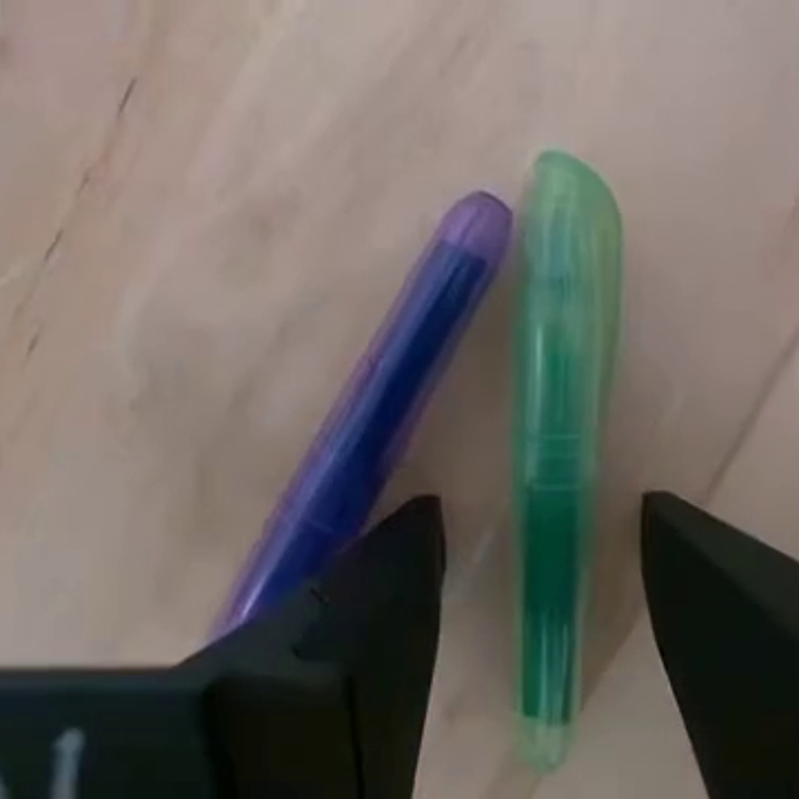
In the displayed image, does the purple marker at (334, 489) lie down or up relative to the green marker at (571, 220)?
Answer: down
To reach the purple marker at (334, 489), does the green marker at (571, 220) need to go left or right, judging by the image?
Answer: left
